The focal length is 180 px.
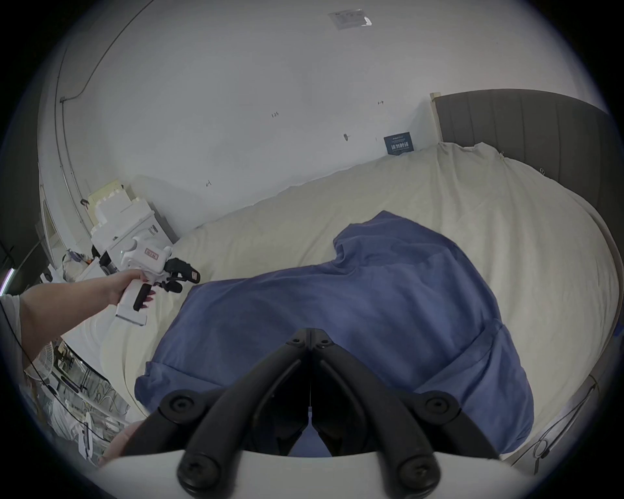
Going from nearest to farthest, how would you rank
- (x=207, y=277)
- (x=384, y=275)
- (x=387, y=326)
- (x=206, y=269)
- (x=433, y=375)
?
(x=433, y=375) → (x=387, y=326) → (x=384, y=275) → (x=207, y=277) → (x=206, y=269)

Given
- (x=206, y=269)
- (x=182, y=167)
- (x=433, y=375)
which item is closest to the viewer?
(x=433, y=375)

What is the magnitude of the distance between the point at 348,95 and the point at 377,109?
0.183m

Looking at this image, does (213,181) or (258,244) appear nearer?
(258,244)

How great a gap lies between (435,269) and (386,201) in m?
0.281

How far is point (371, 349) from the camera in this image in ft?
0.635

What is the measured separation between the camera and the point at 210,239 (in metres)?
0.797

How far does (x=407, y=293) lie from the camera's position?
225 millimetres

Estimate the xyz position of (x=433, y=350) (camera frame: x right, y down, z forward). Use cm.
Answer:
(14.1, 11.8, 16.4)

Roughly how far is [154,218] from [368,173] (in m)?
1.617

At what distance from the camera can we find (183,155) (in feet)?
3.308

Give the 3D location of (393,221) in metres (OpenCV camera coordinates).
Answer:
(0.165, -0.058, 0.348)

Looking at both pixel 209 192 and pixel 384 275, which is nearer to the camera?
pixel 384 275

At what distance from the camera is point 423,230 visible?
11.74 inches

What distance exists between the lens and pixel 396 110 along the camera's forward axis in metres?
0.810

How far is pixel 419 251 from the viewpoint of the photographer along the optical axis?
0.864ft

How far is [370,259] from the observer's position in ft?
0.956

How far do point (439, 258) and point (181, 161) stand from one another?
1.553m

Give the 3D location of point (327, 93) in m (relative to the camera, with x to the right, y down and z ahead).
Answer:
(0.085, -0.887, 0.796)

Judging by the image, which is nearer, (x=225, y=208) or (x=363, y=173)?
(x=363, y=173)

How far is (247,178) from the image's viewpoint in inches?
43.76

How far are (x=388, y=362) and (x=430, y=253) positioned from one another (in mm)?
175

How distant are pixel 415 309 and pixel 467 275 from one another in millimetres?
97
